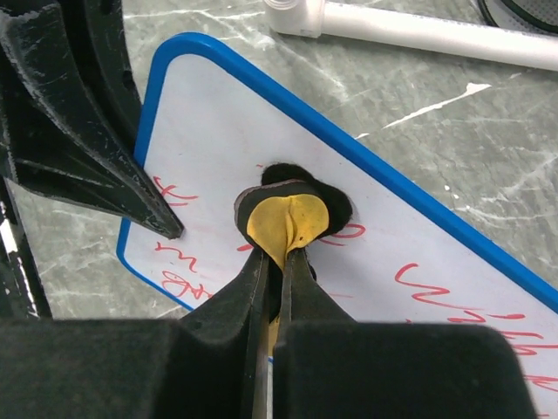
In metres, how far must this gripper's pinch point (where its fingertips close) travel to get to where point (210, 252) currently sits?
0.068

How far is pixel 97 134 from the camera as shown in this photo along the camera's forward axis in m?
0.164

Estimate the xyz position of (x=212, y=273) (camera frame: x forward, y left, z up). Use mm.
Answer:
(219, 38, -37)

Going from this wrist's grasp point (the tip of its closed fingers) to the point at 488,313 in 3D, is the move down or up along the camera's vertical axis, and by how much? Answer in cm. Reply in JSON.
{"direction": "down", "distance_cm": 2.3}

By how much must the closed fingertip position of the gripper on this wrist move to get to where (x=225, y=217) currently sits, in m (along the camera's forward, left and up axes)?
(0.033, 0.026, 0.014)

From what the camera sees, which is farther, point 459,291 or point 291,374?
point 459,291

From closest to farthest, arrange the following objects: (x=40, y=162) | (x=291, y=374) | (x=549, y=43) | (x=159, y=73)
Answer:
(x=291, y=374)
(x=159, y=73)
(x=40, y=162)
(x=549, y=43)

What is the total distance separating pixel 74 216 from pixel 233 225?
0.741 feet

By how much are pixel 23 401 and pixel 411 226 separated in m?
0.125

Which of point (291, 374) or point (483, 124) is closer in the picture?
point (291, 374)

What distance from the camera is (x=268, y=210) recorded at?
0.129 metres

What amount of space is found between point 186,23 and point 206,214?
0.794 feet

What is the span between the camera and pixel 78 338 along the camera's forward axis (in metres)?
0.033

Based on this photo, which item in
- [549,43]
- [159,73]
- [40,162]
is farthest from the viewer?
[549,43]

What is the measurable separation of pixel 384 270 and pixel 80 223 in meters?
0.289

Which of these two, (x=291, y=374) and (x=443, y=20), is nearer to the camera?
(x=291, y=374)

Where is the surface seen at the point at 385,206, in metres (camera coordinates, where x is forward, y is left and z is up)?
(0.135, -0.038, 0.001)

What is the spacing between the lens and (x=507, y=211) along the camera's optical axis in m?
0.314

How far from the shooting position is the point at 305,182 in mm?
139

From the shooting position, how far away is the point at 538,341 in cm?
14.1

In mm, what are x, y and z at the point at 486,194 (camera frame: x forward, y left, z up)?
(316, -178, 13)

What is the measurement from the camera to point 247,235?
0.131m

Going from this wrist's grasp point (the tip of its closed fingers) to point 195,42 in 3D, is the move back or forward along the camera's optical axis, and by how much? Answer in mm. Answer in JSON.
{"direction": "back", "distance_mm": 21}

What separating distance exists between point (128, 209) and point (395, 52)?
0.264 m

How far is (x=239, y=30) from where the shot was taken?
343mm

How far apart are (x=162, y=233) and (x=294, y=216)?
0.101 m

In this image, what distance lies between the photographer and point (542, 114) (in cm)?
31.7
